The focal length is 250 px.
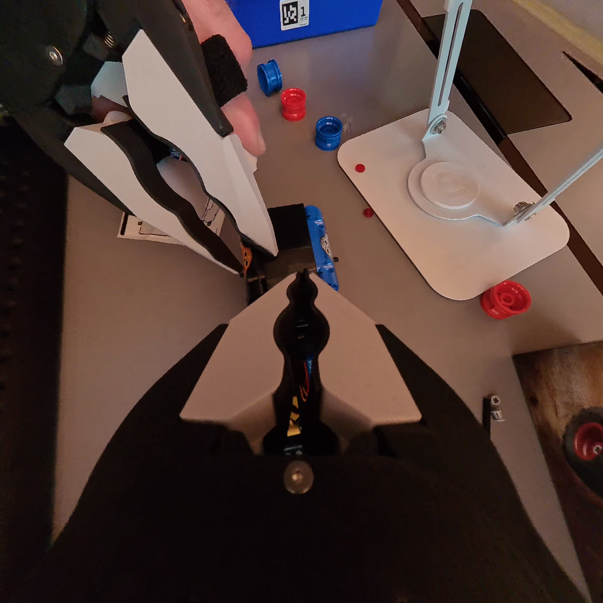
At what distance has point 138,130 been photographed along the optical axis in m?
0.14

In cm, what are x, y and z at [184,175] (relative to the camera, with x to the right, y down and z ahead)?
(-13.5, -14.6, 29.4)

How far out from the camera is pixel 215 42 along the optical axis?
0.11m

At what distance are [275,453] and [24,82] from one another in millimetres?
245

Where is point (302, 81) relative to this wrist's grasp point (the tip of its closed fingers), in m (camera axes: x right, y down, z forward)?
(0.001, -0.285, 0.191)

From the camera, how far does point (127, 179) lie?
12.8 centimetres

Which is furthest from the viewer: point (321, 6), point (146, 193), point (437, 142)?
point (321, 6)

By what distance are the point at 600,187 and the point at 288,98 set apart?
14.63 inches

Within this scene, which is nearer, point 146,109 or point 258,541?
point 258,541

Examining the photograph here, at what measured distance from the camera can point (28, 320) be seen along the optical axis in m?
0.22

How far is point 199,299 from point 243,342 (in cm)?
17.6

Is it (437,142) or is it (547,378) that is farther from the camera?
(437,142)

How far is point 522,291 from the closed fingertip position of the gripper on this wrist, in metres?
0.21

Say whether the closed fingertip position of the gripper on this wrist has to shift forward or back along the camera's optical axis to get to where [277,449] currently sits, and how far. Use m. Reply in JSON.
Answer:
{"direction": "forward", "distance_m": 0.043}

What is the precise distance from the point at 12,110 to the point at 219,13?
10.5 cm

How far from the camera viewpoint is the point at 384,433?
0.199 ft

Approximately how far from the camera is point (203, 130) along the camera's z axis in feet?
0.36

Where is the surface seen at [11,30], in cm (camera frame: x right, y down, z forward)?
(-10.7, -10.0, 9.3)

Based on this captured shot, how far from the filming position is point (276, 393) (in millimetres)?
70

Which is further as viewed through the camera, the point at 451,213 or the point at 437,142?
the point at 437,142

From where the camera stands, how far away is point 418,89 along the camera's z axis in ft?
1.10

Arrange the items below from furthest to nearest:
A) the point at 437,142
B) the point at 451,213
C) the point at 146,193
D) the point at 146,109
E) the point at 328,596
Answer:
the point at 437,142
the point at 451,213
the point at 146,193
the point at 146,109
the point at 328,596

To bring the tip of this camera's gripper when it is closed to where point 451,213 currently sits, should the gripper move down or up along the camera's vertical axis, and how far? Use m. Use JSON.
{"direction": "up", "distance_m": 0.077}

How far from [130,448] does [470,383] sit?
0.24 metres

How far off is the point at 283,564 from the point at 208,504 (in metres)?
0.02

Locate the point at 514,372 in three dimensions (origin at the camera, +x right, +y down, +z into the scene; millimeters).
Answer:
(185, 61, 219)

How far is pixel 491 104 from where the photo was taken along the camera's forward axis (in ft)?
1.07
